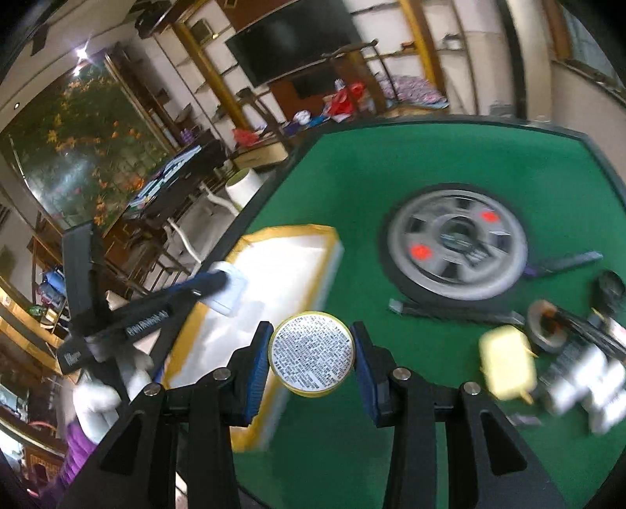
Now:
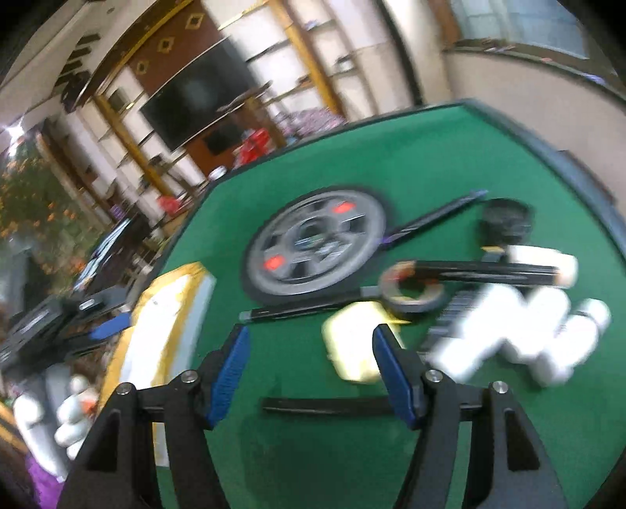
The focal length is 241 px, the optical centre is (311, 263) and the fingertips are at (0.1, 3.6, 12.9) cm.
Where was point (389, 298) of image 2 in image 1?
[534, 331]
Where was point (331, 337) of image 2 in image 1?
[486, 352]
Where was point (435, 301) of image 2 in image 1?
[561, 346]
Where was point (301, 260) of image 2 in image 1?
[452, 260]
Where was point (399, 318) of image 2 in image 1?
[533, 349]
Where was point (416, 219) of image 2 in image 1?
[550, 259]
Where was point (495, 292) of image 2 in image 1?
[596, 354]
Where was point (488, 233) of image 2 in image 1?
[596, 297]
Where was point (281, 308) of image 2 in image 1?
[430, 307]
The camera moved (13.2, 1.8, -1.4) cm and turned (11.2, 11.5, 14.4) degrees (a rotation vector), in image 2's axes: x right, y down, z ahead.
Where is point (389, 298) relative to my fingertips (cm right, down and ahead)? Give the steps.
Match in image 1: (534, 331)
Lens distortion: too large to triangulate
Depth by eye ≈ 19.6 cm
Right of the camera ≈ 6.6 cm
Down from the camera ≈ 3.0 cm
From the fingertips = (right, down, depth) − fingertips = (6.6, 3.0, 19.6) − (0.1, 3.6, 12.9) = (6.5, -0.6, 6.7) cm
Between the fingers? no
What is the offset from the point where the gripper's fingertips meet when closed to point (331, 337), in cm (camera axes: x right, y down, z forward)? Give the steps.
Match in image 1: (486, 352)
Lens distortion: too large to triangulate
Depth by eye ≈ 19.7 cm
Right of the camera ≈ 1.6 cm
Down from the camera ≈ 6.2 cm
From the fingertips = (right, down, depth) − fingertips = (1.6, 6.2, 19.7) − (0.1, 3.6, 12.9) = (1.5, 2.6, 6.8) cm
Between the fingers? no
